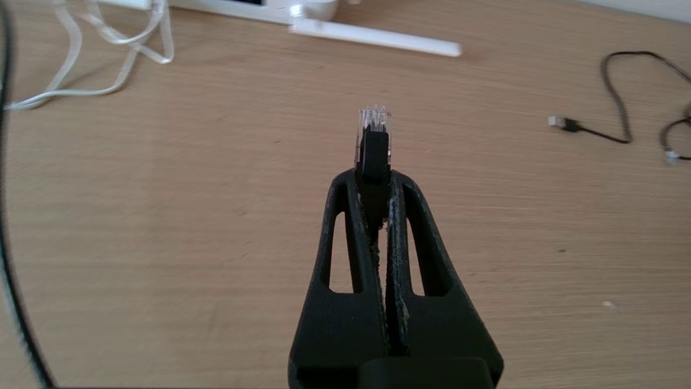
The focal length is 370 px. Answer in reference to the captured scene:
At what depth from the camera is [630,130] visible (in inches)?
15.47

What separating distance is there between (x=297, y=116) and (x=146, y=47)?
0.457ft

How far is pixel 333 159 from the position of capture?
12.15 inches

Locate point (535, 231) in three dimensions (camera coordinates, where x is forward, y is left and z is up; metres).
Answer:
(0.326, -0.168, -0.033)

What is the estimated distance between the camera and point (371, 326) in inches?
2.97

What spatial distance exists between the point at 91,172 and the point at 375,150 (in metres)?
0.243

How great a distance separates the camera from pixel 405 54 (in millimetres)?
364

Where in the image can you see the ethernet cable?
(373, 151)

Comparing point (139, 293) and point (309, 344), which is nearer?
point (309, 344)

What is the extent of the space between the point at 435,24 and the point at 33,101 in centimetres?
36.5

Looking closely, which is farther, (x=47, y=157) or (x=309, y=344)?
(x=47, y=157)

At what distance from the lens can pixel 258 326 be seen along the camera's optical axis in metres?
0.254

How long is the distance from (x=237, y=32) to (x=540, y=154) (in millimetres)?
307

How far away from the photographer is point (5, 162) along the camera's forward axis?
0.843 ft

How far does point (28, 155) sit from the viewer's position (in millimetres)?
262

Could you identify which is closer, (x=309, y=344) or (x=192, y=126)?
(x=309, y=344)

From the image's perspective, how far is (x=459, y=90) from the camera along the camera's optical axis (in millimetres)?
363

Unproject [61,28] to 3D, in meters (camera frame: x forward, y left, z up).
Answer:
(0.306, 0.238, 0.139)
